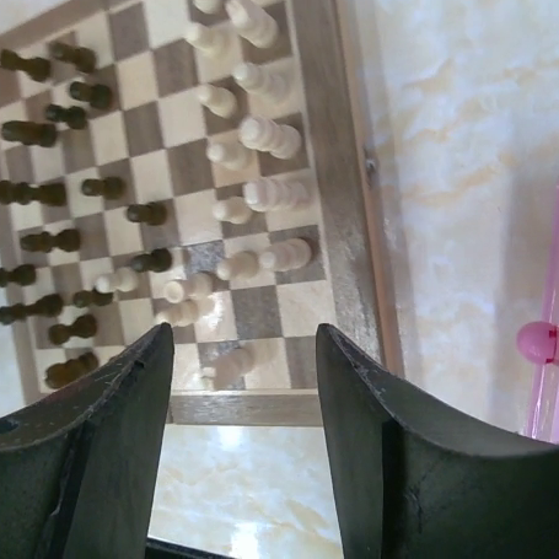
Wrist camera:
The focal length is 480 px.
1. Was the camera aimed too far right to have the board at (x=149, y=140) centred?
Yes
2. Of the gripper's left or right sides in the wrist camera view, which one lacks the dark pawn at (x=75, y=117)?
Right
